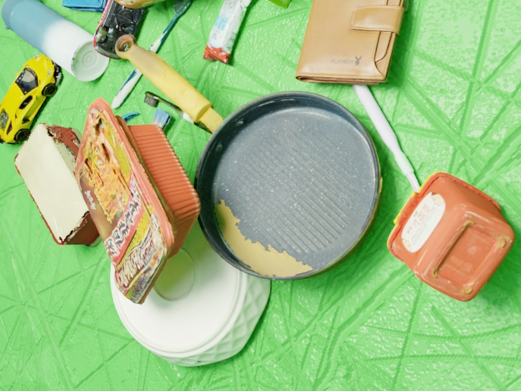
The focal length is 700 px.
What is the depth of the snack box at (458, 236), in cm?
60.3
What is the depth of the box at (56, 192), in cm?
94.6
